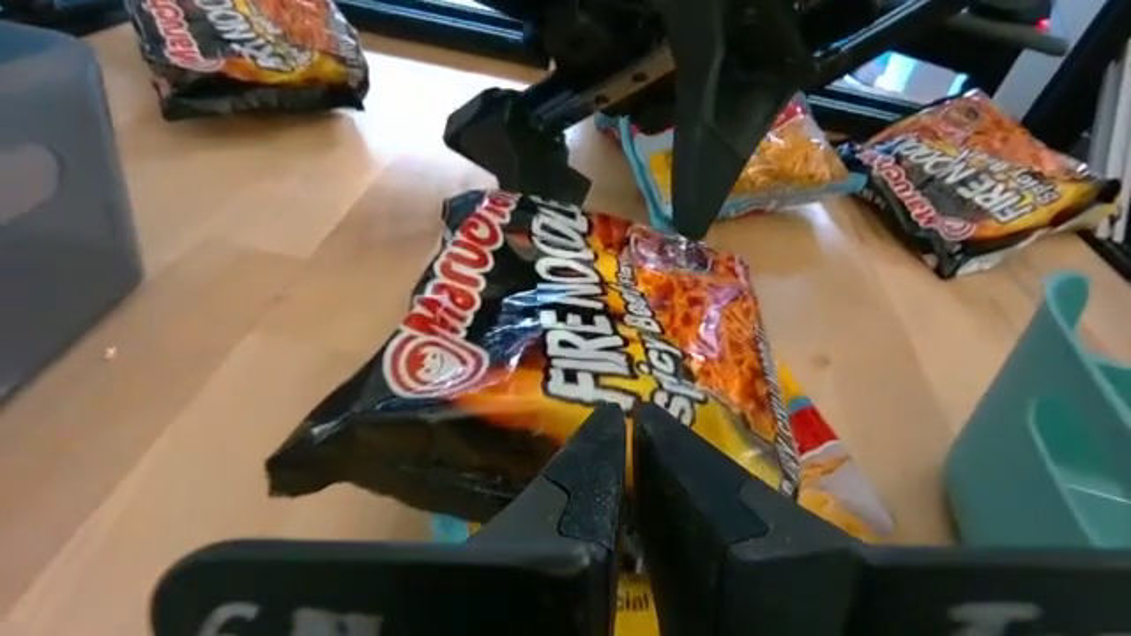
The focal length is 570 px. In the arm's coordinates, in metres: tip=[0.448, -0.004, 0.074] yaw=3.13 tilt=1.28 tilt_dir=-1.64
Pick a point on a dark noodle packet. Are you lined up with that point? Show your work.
Dark noodle packet: at (584, 355)
Spot straight below the gripper: (556, 618)
Gap right in the image ≈ -0.005 m, after correcting for the viewing angle (in raw pixels, the point is right of the landing spot)
Gap up in the image ≈ 0.027 m
Image right, in the arm's axes = (cos(yaw), sin(yaw)) = (cos(3.13), sin(3.13)) = (-1.000, 0.012)
Image up, in the arm's axes = (-sin(yaw), cos(yaw)) = (-0.012, -1.000)
Move = gap right × image right + gap up × image up = -0.005 × (-1.000, 0.012) + 0.027 × (-0.012, -1.000) = (0.005, -0.027) m
New position = tip + move = (0.448, -0.004) + (0.005, -0.027) = (0.453, -0.031) m
Length of the move = √(0.005² + (-0.027)²) = 0.027 m
Lined up (within 0.02 m)? 0.027 ≥ 0.02, so no
